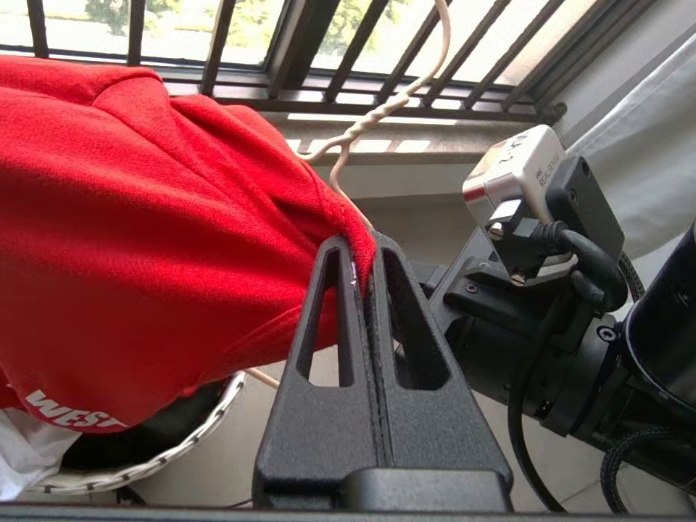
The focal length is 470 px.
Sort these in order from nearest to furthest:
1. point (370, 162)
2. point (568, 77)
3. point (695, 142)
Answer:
point (695, 142)
point (370, 162)
point (568, 77)

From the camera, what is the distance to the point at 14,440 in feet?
1.566

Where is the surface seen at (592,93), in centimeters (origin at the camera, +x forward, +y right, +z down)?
(126.2, 62.7, -43.2)

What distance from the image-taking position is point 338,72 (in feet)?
2.976

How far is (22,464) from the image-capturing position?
475 mm

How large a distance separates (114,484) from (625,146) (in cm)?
78.5

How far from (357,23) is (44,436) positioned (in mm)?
799

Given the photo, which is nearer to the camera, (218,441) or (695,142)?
(695,142)

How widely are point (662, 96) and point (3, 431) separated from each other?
0.881 m

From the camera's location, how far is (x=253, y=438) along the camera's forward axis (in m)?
0.910

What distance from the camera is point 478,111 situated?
3.816ft

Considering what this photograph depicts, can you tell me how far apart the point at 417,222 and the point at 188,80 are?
753 millimetres

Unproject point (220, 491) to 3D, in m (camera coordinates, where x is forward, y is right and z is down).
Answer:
(0.845, -0.237, 0.426)

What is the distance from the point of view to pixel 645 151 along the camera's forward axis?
67.1 cm

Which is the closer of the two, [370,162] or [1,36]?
[1,36]

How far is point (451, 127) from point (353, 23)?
41.8cm

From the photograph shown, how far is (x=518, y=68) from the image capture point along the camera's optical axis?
1.187 meters

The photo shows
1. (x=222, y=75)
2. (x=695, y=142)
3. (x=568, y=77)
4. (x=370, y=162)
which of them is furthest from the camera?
(x=568, y=77)

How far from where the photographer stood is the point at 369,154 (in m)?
1.024

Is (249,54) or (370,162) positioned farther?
(370,162)

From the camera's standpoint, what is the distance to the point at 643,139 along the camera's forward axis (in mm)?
663

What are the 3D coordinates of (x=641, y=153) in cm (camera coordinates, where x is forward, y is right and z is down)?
(67.5, 40.1, -14.8)

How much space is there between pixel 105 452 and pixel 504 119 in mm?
1139
